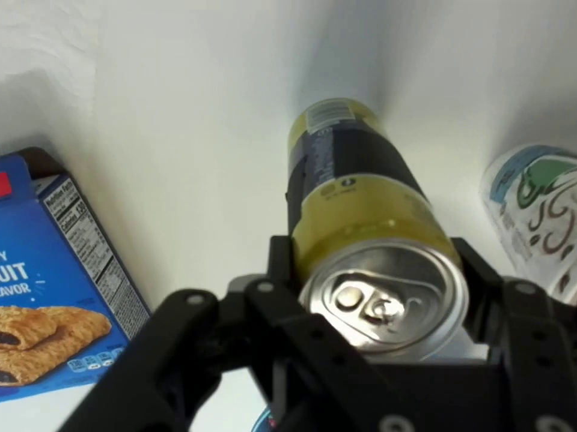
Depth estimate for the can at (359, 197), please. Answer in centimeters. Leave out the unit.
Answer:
14.5
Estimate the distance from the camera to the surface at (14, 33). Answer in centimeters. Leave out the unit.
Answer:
24.0
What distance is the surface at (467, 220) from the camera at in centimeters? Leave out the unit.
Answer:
29.8
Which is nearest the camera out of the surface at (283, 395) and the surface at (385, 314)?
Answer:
surface at (283, 395)
